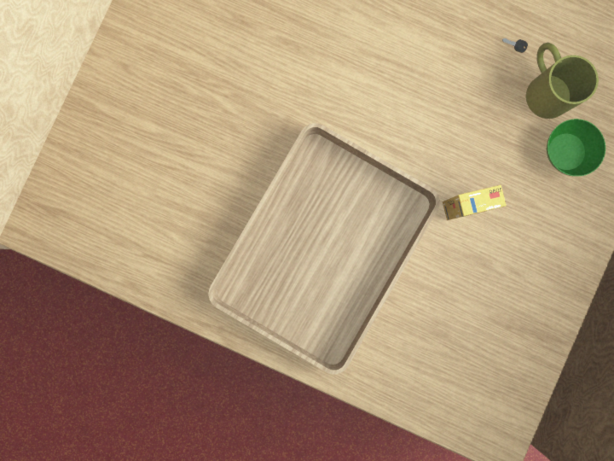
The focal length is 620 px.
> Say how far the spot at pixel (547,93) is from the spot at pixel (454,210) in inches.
~9 inches
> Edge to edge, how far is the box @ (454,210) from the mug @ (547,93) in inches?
~6 inches
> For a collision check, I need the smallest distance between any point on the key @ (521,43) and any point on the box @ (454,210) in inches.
~9 inches
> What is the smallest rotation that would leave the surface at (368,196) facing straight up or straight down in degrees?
~0 deg
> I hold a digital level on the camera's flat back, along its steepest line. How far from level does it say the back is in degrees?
~3 deg
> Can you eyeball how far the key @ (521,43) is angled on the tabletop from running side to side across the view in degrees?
~20 deg
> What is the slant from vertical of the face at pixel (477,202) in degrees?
~90 deg
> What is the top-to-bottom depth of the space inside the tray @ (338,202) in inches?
~2 inches
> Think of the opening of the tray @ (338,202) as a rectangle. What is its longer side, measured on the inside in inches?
~12 inches
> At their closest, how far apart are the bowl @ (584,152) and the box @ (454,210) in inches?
~4 inches
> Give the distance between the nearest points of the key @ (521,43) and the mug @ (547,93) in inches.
~1 inch
